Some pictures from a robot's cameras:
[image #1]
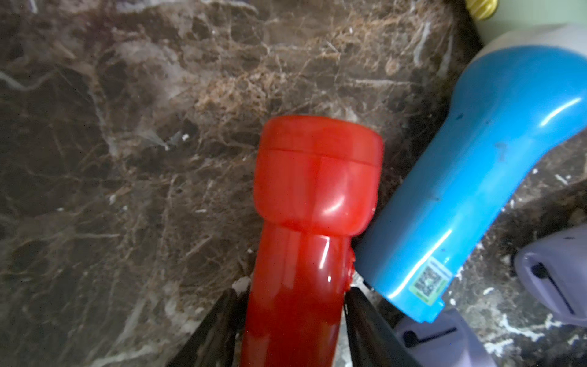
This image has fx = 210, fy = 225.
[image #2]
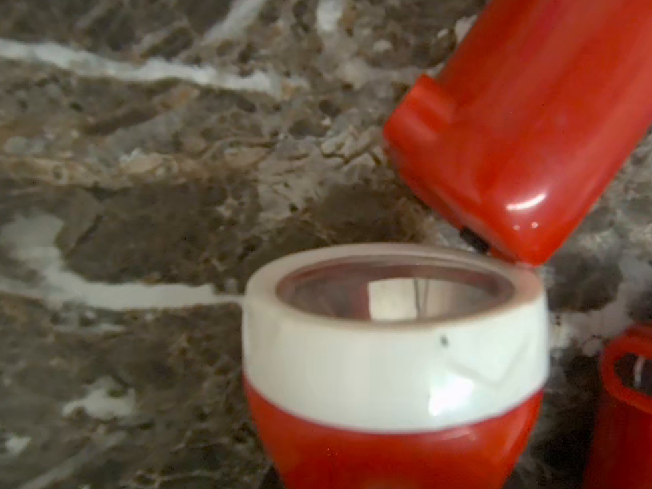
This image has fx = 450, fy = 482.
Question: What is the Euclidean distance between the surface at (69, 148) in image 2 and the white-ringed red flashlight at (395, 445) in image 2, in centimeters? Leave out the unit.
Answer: 8.0

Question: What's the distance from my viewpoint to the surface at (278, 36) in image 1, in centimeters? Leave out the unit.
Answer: 10.0

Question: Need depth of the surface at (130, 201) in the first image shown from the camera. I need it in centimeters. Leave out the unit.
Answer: 9.1

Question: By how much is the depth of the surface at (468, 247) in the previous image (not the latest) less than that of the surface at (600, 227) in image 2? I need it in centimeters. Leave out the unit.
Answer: 2.0

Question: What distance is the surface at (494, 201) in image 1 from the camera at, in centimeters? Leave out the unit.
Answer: 8.0

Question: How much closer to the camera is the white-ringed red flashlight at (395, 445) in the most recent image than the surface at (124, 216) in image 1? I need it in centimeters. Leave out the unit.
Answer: 3.6

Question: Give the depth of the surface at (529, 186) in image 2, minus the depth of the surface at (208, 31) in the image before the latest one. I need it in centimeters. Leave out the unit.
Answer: -2.8

